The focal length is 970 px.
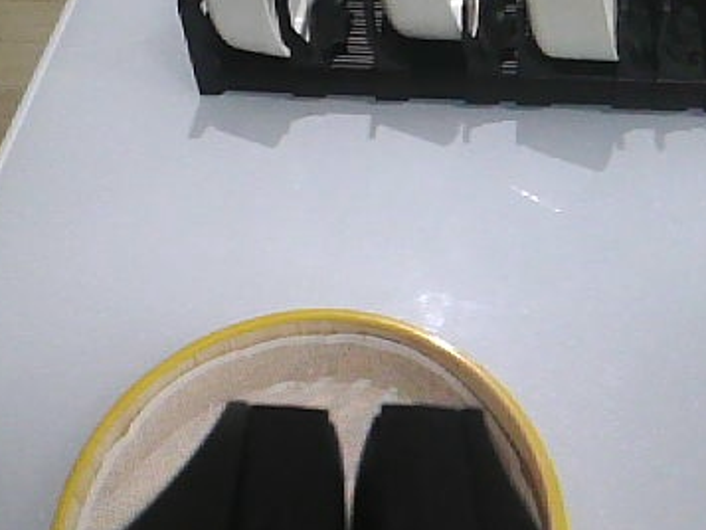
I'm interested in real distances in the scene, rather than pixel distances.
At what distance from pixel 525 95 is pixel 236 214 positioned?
20.6 cm

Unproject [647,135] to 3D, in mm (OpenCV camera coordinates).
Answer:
(188, -83, 622)

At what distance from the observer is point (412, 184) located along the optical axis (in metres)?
0.612

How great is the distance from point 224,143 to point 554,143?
0.709 feet

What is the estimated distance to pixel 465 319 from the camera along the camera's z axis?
1.797ft

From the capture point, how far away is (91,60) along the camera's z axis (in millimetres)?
701

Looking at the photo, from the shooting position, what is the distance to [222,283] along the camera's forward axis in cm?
57.4

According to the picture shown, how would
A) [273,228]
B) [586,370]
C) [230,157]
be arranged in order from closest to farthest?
1. [586,370]
2. [273,228]
3. [230,157]

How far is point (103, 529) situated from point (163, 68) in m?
0.358

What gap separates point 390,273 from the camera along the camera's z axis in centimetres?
57.1

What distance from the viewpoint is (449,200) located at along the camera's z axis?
1.975 ft

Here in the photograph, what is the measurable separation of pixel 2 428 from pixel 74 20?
1.108 ft

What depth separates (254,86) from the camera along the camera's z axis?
0.666 m

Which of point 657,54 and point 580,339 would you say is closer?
point 580,339

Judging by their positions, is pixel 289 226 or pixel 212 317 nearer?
pixel 212 317

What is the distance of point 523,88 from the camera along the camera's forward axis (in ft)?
2.087

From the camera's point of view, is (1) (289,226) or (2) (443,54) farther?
(2) (443,54)

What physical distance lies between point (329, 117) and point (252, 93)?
0.196 ft

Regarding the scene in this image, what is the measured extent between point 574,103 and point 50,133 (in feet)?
1.155

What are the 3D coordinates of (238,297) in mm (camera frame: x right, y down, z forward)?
(-67, 19, 568)

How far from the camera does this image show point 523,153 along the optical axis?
2.038 ft

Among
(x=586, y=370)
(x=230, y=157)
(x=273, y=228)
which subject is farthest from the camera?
(x=230, y=157)

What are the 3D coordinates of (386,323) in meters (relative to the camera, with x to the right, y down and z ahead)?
(0.016, 0.028, 0.471)
